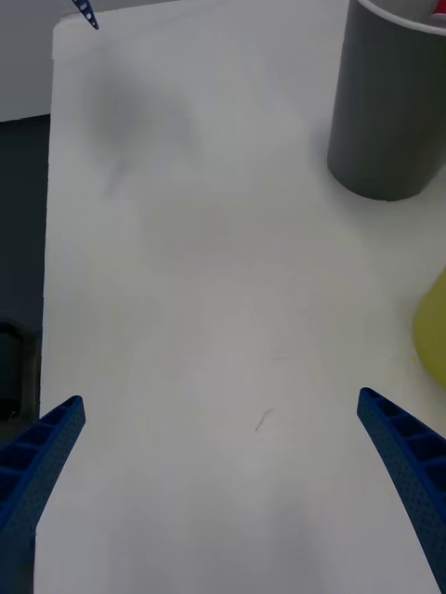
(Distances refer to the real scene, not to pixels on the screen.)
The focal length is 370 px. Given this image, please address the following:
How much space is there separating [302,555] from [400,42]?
47.6cm

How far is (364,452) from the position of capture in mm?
362

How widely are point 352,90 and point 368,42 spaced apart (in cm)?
5.9

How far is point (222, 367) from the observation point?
15.91 inches

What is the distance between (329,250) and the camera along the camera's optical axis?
47.8cm

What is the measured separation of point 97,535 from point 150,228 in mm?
354

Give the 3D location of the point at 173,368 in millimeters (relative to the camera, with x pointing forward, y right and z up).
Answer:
(403, -50, -76)

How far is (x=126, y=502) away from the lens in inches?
13.42

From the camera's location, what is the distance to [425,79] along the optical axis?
348 millimetres

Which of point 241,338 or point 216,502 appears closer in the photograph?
point 216,502

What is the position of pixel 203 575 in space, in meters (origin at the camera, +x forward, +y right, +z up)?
(0.313, -0.013, -0.240)

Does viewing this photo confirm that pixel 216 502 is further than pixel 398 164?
No

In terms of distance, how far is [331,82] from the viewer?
0.64 metres

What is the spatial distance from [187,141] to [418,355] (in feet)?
1.49

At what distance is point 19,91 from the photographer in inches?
61.72

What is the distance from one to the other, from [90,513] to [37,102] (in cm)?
182.4

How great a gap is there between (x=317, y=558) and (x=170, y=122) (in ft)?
2.03

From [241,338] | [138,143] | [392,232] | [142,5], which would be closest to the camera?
[241,338]

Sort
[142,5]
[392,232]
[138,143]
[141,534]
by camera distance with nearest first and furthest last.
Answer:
[141,534] < [392,232] < [138,143] < [142,5]

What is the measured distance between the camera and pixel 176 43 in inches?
28.29

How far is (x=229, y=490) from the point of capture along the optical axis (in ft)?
1.13

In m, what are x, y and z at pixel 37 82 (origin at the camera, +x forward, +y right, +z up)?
(1.549, -0.780, 0.937)

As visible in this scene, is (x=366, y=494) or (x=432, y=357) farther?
(x=432, y=357)
